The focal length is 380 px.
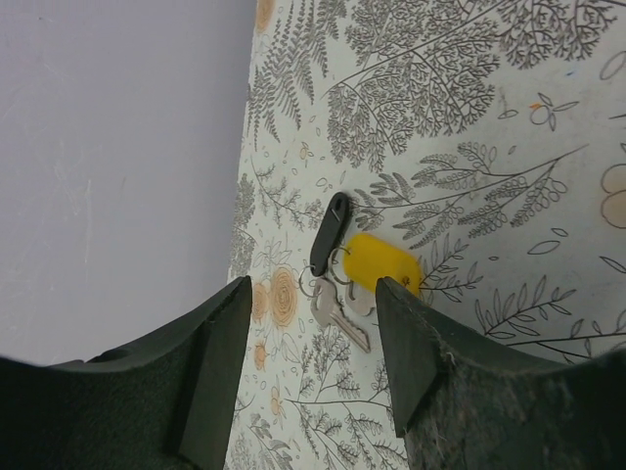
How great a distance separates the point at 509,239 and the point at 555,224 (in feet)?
0.047

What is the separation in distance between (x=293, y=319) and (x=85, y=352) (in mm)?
246

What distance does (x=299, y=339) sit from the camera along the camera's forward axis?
0.227 m

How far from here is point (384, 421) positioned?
6.31 inches

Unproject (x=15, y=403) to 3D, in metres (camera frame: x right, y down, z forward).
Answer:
(-0.030, 0.017, 0.038)

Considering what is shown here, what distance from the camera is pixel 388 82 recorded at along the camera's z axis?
0.571 ft

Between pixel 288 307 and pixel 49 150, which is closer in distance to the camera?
pixel 288 307

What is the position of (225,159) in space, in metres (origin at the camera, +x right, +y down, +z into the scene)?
(-0.095, -0.084, 0.401)

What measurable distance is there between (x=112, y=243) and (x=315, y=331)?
0.246 m

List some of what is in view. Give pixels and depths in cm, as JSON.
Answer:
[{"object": "black tag", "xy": [332, 234], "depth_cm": 19.8}, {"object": "yellow tag", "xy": [383, 262], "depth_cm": 15.9}, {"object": "silver key", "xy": [342, 317], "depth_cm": 19.0}]

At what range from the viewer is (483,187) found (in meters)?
0.128

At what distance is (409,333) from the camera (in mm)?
99

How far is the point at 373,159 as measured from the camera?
0.591 feet

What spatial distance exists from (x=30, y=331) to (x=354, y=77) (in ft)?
1.141

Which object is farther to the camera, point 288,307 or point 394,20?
point 288,307

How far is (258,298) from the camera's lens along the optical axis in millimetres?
284

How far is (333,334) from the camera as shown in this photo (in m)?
0.198

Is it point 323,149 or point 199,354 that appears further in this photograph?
point 323,149
